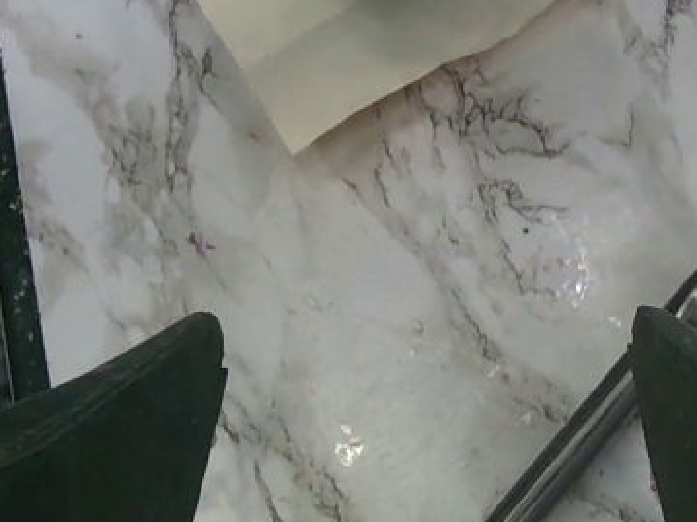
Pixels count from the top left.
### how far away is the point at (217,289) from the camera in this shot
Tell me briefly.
Maybe 12.5in.

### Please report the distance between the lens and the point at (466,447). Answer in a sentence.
The depth is 10.4in.

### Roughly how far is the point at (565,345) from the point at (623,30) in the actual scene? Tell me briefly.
Estimated: 5.2in.

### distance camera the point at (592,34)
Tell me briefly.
Close to 11.7in.

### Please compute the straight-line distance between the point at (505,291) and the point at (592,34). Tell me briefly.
About 4.4in.

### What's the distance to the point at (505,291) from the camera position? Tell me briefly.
Close to 10.9in.

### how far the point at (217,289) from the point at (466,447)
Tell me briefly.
4.7in

